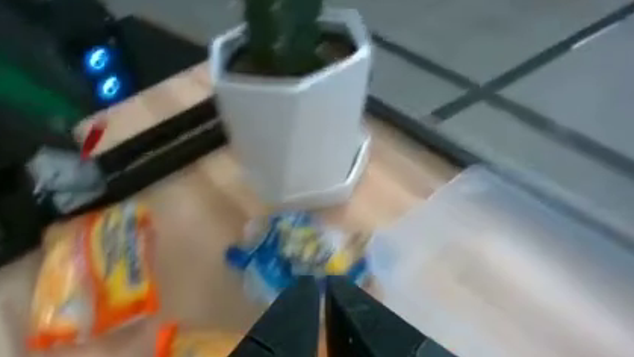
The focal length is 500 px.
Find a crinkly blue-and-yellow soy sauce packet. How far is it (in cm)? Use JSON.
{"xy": [294, 248], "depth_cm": 36.5}
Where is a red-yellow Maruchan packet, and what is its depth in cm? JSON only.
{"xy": [96, 294], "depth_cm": 40.4}
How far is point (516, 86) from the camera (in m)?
2.002
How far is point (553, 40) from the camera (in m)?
2.188
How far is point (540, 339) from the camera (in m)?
0.345
